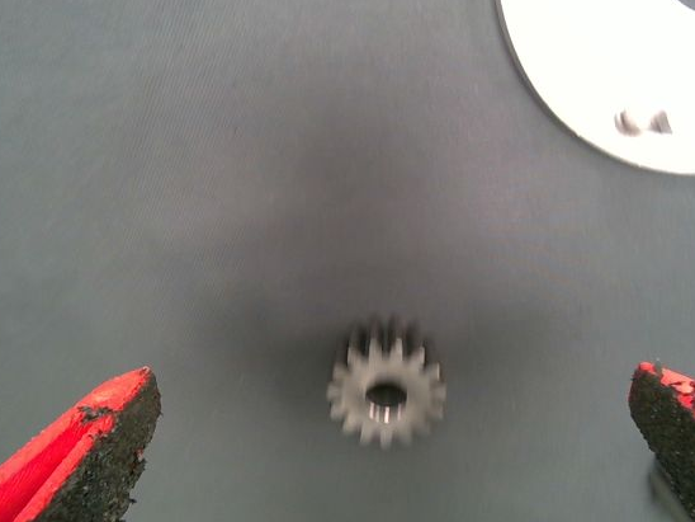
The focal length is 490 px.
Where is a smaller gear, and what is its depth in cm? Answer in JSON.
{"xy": [387, 391], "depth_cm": 18.1}
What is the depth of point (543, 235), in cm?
16.8
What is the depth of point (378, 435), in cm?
18.7
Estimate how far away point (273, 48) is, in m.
0.150
